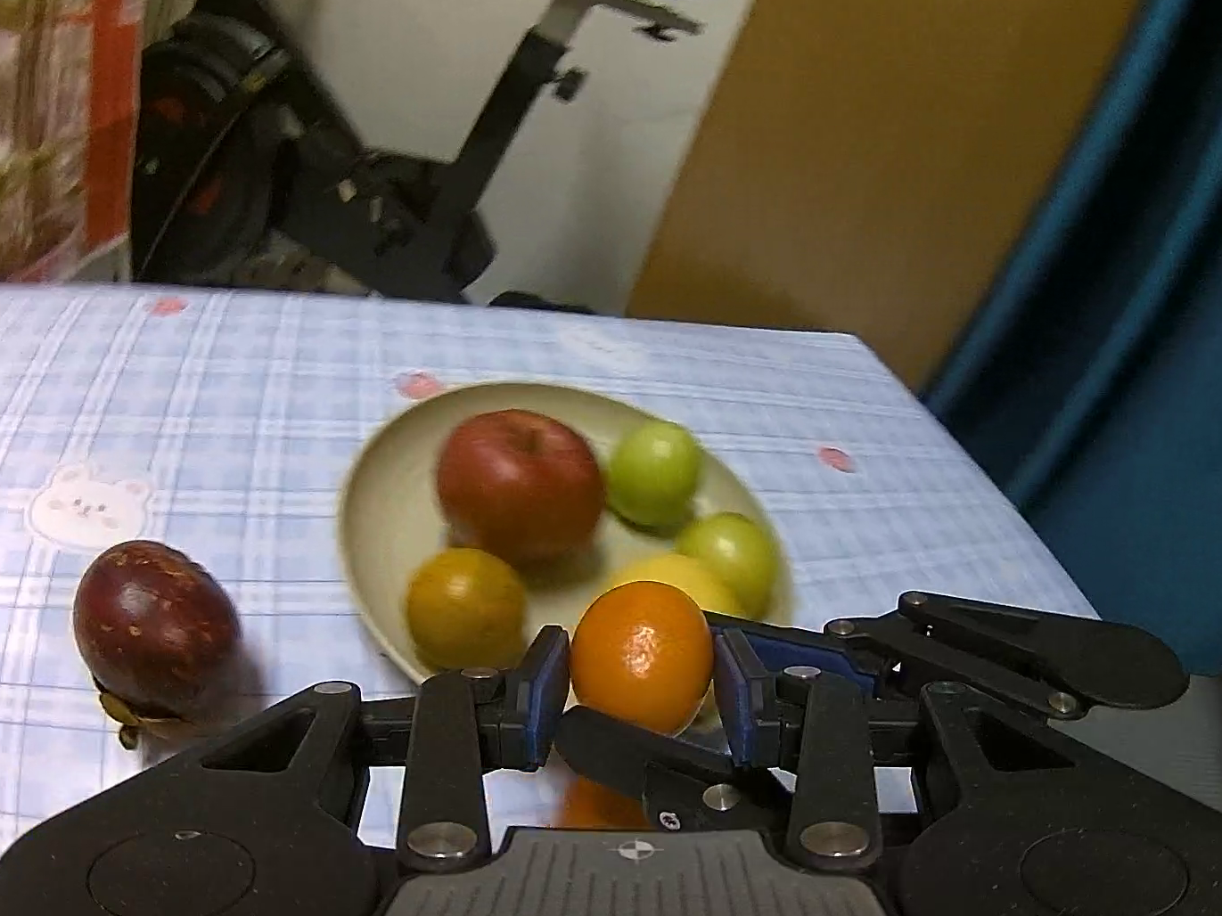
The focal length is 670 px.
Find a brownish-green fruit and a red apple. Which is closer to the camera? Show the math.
Brownish-green fruit: at (465, 603), depth ≈ 21.2 cm
Red apple: at (519, 481), depth ≈ 23.7 cm
Depths: 21.2 < 23.7
Answer: brownish-green fruit
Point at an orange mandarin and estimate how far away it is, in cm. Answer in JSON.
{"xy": [643, 655], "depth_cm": 14.0}
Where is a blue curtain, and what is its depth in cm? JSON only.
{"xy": [1185, 330], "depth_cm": 37.8}
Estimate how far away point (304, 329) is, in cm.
35.2
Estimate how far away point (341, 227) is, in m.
0.943
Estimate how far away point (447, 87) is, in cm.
102.9
